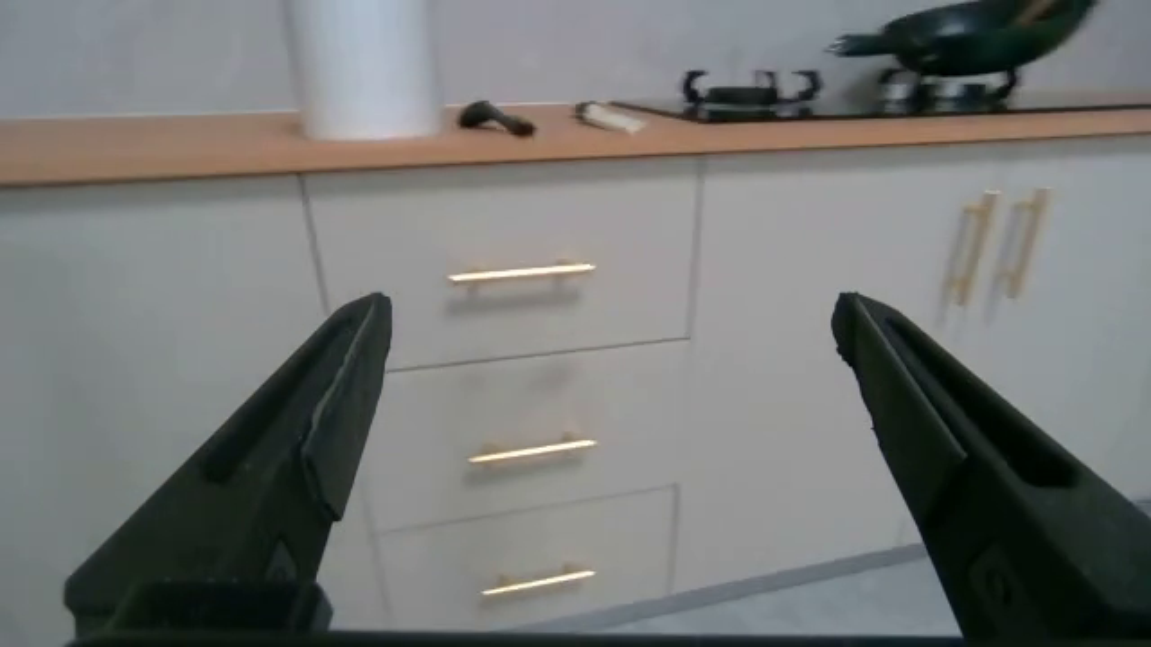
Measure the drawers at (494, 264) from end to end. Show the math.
True span ~ 39.2 cm
Edge pixels: (326, 273), (691, 254)
Span in the image = sqrt((691 - 326)**2 + (273 - 254)**2) = 365 px
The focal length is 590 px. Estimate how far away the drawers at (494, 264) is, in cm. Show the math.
Depth = focal length * true span / span in the image = 590 * 39.2 / 365 = 63.4 cm
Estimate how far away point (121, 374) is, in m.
0.57
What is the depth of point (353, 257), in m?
0.58
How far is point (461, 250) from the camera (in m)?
0.60
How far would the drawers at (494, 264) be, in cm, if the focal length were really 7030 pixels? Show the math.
Depth = focal length * true span / span in the image = 7030 * 39.2 / 365 = 755.0 cm
